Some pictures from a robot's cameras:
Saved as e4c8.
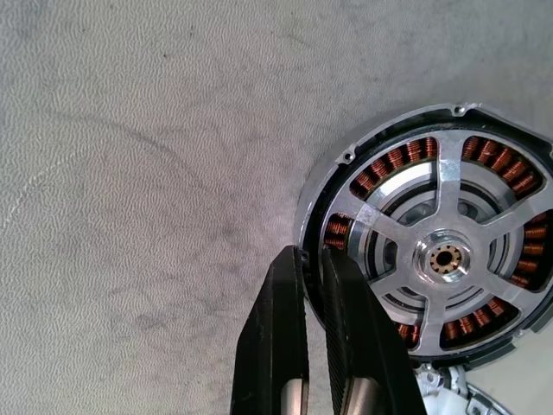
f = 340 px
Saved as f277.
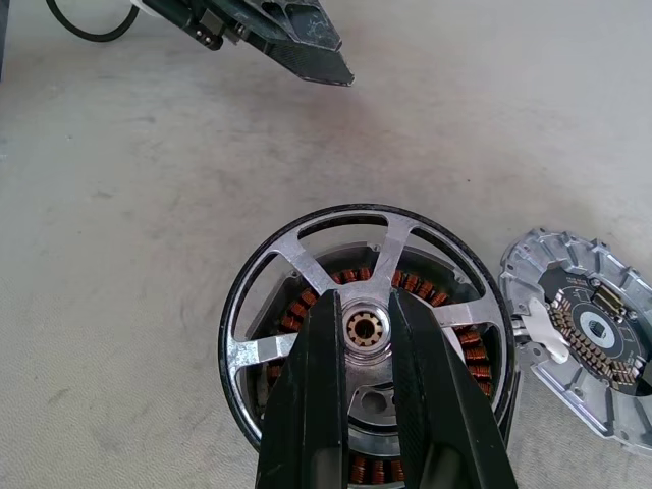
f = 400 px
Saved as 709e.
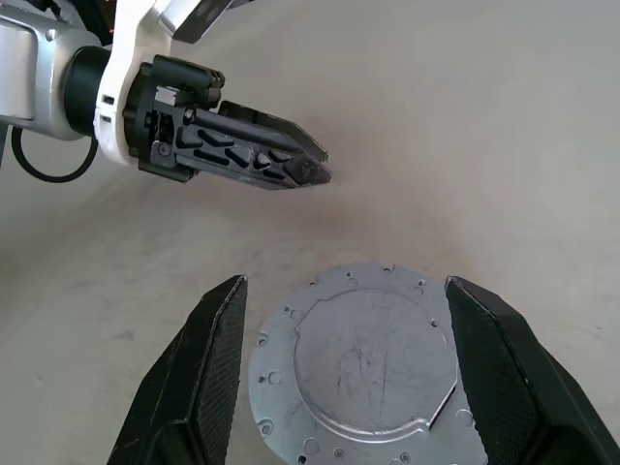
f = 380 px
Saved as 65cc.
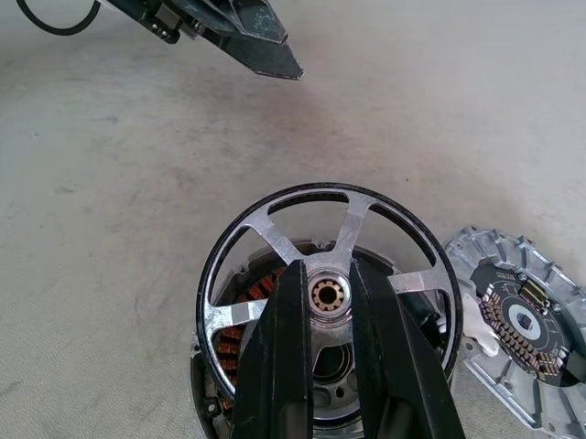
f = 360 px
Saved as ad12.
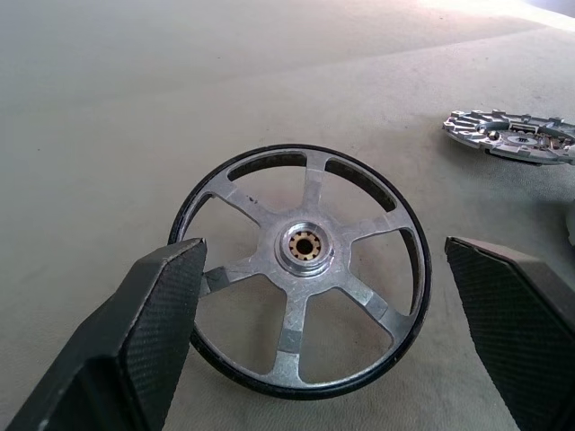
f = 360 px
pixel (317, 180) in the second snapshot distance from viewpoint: 20.7 centimeters
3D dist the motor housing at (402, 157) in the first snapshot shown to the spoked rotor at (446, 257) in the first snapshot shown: 3.3 centimeters
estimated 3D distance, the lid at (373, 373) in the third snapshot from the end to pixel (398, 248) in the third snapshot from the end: 8.0 centimeters
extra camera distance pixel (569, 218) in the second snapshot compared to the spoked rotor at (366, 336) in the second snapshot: 9.1 centimeters
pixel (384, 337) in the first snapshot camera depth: 6.6 centimeters
